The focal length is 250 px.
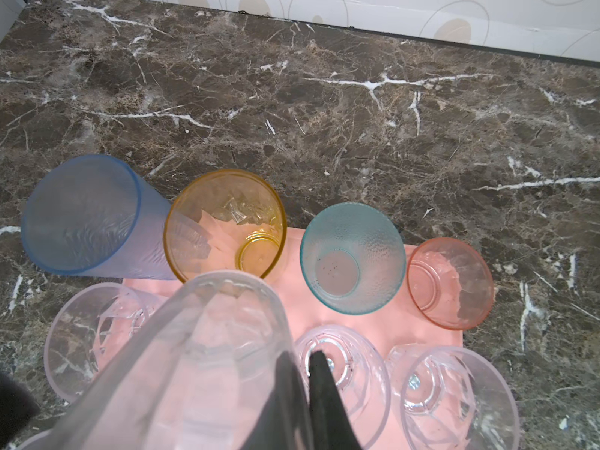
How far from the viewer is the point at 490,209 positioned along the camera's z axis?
31.4 cm

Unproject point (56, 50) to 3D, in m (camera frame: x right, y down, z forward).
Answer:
(-0.391, -0.262, 0.408)

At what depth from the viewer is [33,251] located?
17.0 centimetres

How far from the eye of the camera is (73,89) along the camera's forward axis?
0.387m

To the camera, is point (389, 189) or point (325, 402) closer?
point (325, 402)

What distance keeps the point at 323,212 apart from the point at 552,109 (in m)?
0.397

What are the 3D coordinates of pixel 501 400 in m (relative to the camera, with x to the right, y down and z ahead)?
(0.151, 0.123, 0.188)

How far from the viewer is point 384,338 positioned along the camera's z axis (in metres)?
0.277

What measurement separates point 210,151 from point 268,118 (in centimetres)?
9.2

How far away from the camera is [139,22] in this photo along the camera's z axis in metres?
0.419

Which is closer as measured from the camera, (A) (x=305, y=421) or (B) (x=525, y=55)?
(A) (x=305, y=421)

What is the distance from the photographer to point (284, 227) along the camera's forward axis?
16.7 centimetres

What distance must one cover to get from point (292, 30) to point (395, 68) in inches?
6.87

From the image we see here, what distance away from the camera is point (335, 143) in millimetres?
347

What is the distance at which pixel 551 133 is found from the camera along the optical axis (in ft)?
1.114

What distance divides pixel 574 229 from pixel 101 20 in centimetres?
75.3

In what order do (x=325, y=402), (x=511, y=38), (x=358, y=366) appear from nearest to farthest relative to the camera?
1. (x=325, y=402)
2. (x=358, y=366)
3. (x=511, y=38)
